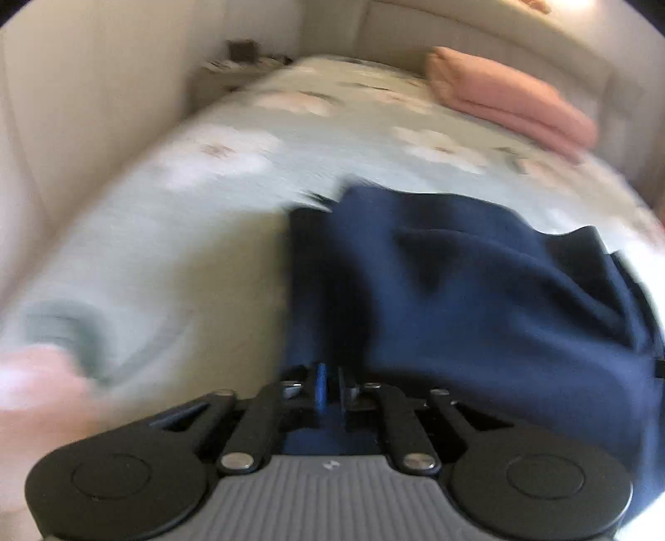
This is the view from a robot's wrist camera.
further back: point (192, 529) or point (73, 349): Point (73, 349).
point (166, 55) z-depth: 89.8 centimetres.
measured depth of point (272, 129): 44.4 centimetres.
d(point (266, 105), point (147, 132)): 90.6 centimetres.
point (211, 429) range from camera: 7.2 centimetres.
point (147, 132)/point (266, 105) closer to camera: Point (266, 105).
